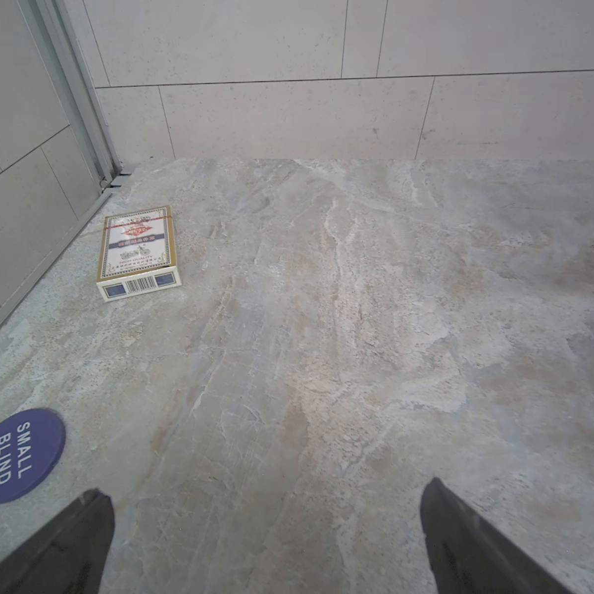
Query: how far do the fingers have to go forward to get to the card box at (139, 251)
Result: 191 mm
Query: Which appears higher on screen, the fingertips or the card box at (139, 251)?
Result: The card box at (139, 251)
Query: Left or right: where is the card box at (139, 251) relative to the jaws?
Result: Left
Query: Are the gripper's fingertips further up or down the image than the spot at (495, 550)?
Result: Up
